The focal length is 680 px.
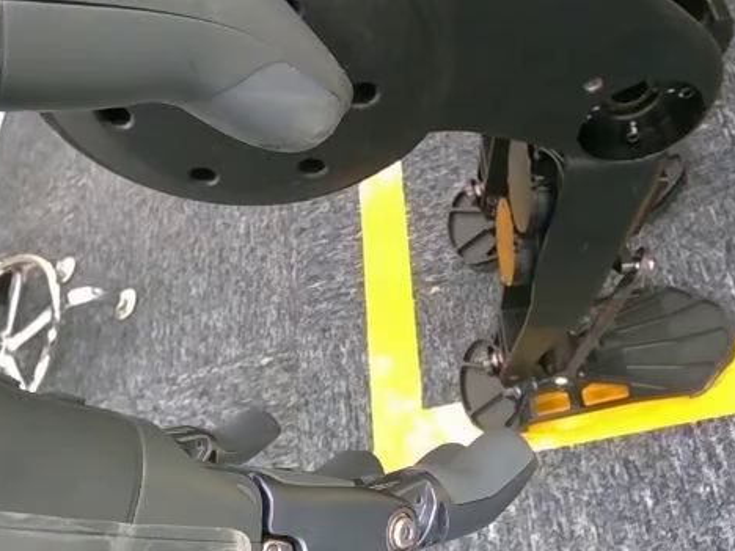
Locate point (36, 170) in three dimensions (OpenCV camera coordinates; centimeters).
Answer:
(-76.5, -24.3, 154.0)

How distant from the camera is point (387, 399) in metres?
0.839

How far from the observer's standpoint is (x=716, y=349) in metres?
0.639

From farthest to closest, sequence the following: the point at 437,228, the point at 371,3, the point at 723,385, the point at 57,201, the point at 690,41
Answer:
the point at 57,201 → the point at 437,228 → the point at 723,385 → the point at 690,41 → the point at 371,3

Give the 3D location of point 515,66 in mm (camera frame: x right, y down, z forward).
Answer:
(58, -82, 269)

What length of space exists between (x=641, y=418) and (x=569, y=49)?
19.77 inches

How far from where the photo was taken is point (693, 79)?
0.289m

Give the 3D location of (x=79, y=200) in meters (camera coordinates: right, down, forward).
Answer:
(-0.599, -0.156, 1.387)

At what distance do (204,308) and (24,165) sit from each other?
0.812 meters

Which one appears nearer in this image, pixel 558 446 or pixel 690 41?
pixel 690 41

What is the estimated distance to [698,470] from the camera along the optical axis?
626 mm

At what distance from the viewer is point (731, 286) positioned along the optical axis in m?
0.672

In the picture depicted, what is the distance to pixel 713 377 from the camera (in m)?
0.637

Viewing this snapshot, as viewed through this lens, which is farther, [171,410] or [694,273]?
[171,410]

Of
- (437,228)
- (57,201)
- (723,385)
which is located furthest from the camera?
(57,201)

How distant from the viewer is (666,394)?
0.653m

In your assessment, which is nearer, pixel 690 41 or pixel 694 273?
pixel 690 41

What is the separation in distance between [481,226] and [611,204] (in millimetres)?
464

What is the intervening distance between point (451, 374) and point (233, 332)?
1.229ft

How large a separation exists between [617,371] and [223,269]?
64.7 cm

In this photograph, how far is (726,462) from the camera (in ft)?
2.025

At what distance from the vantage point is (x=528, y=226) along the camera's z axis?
16.47 inches

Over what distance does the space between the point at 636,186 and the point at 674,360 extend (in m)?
0.343
